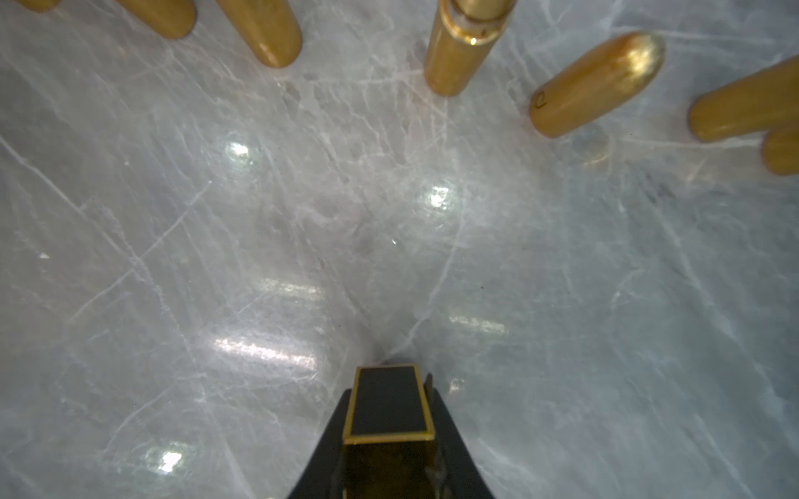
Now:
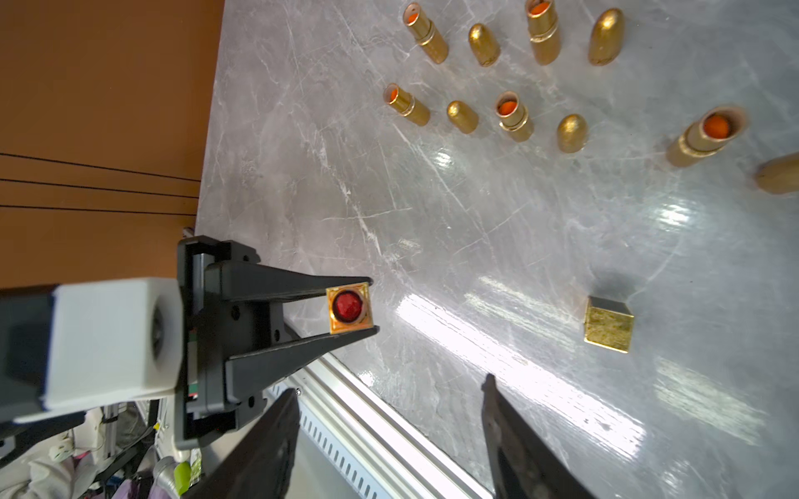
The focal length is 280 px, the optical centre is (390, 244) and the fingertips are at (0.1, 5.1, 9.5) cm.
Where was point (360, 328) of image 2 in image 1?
out of view
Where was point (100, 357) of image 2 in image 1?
out of view
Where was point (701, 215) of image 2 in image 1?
[479, 177]
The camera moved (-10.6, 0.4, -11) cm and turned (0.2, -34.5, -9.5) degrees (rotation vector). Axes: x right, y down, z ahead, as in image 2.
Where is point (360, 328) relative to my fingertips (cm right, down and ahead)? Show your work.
In image 1: out of view, so can't triangulate
Depth by eye ≈ 15.4 cm
Right of the camera ≈ -1.7 cm
Down from the camera ≈ 4.3 cm
Offset = (right, down, depth) − fingertips = (-1.7, 4.3, 15.4) − (0.1, 5.1, 9.5) = (-1.8, -0.8, 5.9) cm
Between the fingers? no
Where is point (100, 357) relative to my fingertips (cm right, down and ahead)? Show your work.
In image 1: out of view, so can't triangulate
Depth by eye ≈ 7.7 cm
Right of the camera ≈ -8.0 cm
Down from the camera ≈ 2.9 cm
Offset = (right, down, depth) − fingertips = (-8.0, 2.9, 7.7) − (0.1, 5.1, 9.5) = (-8.1, -2.2, -1.8) cm
Between the fingers? no
